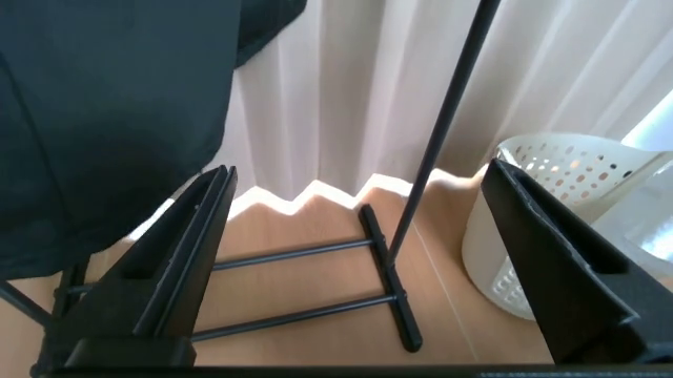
Compute the norm of the vector from point (72, 171) to point (417, 290). Give it in centimetres. Reply in plain English. -> The real-world distance between point (72, 171) and point (417, 290) is approximately 78.2cm.
In this picture, how far from the camera is point (72, 171), in centimetres? Reply in plain English. -> The depth of point (72, 171) is 29.4cm.
Estimate, in the real 3D scene, the distance from point (100, 126) to point (249, 17). Give it in centimetres. Reply in plain English. -> A string stretched from point (100, 126) to point (249, 17) would measure 21.7cm.
How far is point (100, 126) from where the picture was taken, in centimetres? Reply in plain English. -> The scene depth at point (100, 126) is 29.3cm.
Along the viewing direction, how far away is point (460, 34), in centimetres? Reply in plain English. -> The range from the camera to point (460, 34) is 69.5cm.
